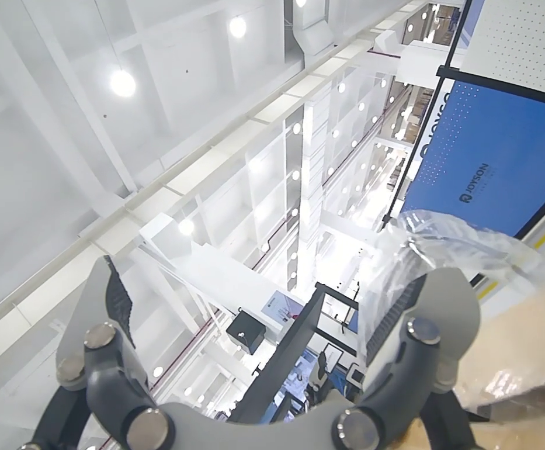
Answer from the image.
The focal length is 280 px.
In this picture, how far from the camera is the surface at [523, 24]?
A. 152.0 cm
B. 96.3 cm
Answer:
A
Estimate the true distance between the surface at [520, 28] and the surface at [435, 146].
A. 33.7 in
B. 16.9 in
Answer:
A
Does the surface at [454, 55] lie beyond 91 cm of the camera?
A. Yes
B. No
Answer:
A
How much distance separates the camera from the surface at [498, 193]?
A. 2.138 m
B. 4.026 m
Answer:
A
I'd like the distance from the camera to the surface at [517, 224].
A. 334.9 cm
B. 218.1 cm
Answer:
B
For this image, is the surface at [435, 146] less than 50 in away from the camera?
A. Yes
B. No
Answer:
B
